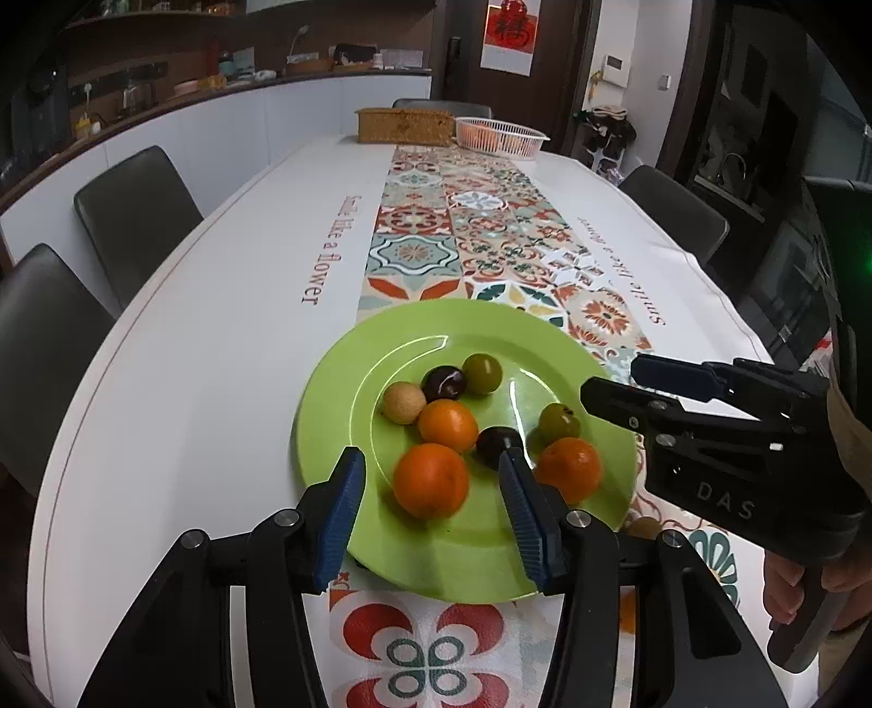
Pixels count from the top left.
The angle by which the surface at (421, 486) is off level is 29°.
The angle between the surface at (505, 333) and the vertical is 73°.
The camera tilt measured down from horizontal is 47°.
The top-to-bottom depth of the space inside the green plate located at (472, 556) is 1.6 cm.
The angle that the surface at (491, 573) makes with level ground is 17°.
